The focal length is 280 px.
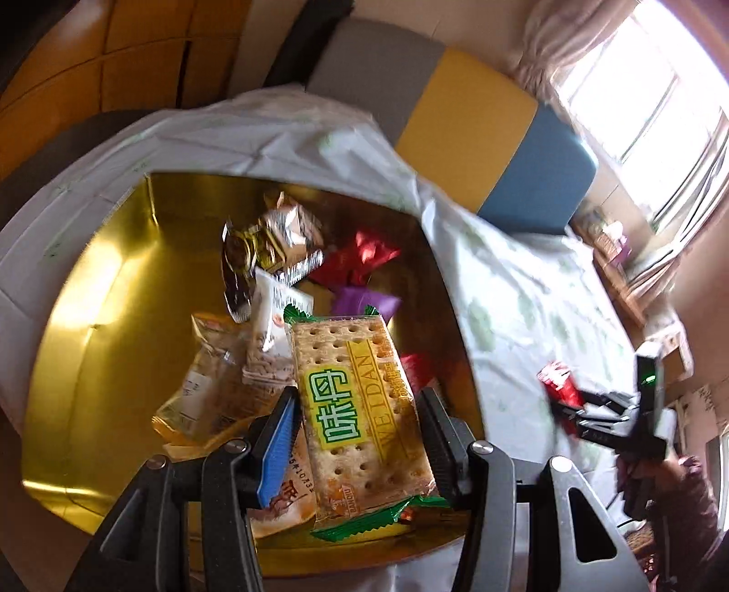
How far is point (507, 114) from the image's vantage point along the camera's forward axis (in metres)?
0.656

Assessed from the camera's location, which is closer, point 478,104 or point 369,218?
point 369,218

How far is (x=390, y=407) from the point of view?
0.350ft

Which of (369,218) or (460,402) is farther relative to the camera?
(369,218)

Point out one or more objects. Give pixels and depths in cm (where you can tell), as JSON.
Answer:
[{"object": "window", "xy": [647, 91]}, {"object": "green-edged cracker packet", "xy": [356, 401], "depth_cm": 10.7}, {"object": "open gold-lined box", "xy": [91, 292]}, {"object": "cluttered shelf", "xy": [611, 237]}]

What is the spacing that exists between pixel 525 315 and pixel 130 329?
0.446 m

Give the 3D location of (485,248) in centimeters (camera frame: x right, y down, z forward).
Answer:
(19.1, -10.4, 38.2)

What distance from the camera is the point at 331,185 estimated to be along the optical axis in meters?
0.332

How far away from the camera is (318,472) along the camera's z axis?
89 mm

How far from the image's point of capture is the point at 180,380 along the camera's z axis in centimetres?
15.4

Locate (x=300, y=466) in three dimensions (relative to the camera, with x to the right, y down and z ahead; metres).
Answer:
(-0.029, 0.073, 0.123)

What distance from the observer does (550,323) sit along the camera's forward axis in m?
0.371

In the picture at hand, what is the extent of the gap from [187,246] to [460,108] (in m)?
0.921

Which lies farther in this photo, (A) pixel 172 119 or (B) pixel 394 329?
(A) pixel 172 119

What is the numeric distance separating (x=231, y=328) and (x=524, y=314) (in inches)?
14.39

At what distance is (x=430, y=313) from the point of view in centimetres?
22.6

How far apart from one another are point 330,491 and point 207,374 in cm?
9.7

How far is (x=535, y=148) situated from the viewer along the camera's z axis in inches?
27.78
